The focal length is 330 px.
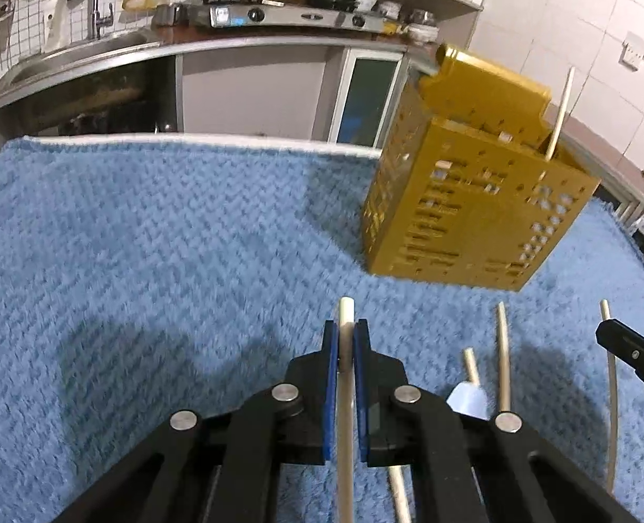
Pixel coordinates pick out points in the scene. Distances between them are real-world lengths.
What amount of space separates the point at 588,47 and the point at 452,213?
157.0cm

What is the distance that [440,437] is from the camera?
0.062 m

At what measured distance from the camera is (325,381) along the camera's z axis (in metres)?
0.087

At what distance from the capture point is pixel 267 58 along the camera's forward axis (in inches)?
34.65

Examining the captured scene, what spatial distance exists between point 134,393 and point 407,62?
54.14 inches

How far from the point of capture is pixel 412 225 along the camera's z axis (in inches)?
8.26

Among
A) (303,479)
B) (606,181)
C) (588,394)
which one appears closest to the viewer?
(303,479)

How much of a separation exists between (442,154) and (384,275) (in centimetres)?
10.7

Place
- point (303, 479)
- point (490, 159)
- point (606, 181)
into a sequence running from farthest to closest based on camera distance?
1. point (606, 181)
2. point (490, 159)
3. point (303, 479)

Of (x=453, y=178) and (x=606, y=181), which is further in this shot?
(x=606, y=181)

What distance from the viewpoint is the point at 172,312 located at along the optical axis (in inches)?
7.56

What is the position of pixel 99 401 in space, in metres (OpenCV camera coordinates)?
(-0.130, 0.081, 0.143)

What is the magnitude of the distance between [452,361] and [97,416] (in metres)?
0.227

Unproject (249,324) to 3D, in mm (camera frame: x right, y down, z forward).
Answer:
(-46, 39, 198)

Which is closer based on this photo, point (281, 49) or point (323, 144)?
point (323, 144)

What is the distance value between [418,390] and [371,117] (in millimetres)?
1395

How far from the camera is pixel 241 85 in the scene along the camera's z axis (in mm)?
900

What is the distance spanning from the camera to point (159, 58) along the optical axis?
0.683m

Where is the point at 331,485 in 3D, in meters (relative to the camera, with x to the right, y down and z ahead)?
(0.003, 0.117, 0.141)

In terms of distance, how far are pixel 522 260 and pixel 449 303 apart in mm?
73

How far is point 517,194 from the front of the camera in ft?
0.599

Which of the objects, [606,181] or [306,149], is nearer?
[306,149]

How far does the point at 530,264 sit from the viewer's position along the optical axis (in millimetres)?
233
